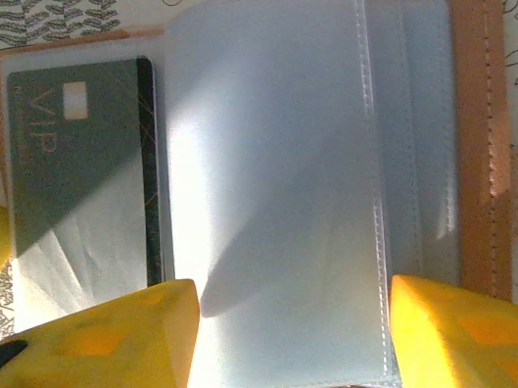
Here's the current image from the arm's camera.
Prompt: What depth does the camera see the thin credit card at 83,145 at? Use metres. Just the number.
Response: 0.111

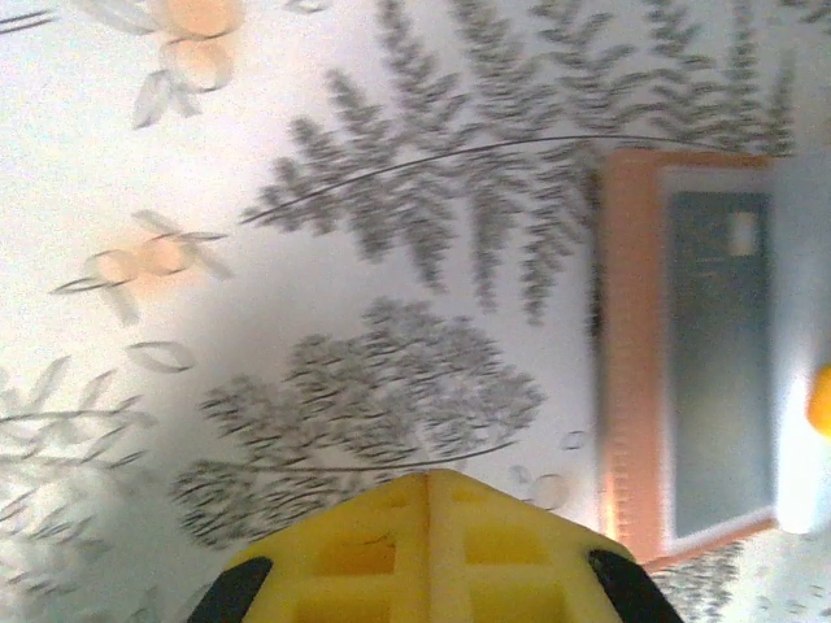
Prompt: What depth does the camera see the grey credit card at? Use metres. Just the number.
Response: 0.127

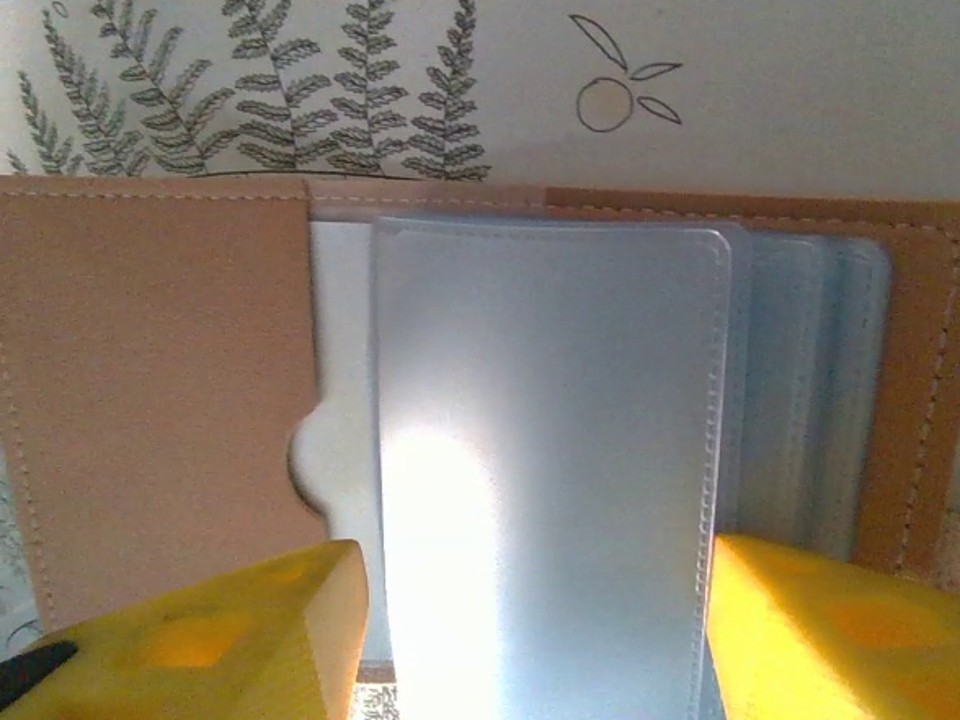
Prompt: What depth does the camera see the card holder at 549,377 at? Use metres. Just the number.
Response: 0.089

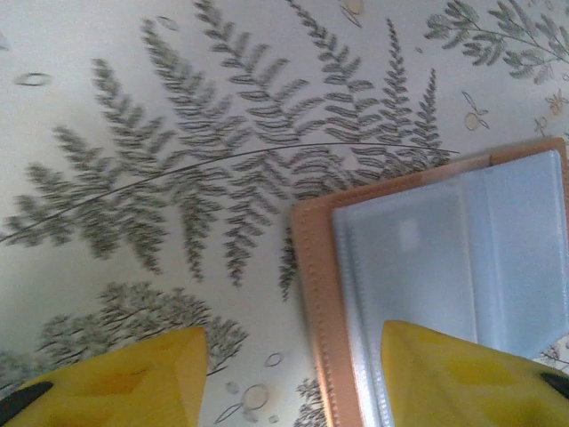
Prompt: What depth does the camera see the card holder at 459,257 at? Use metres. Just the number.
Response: 0.143

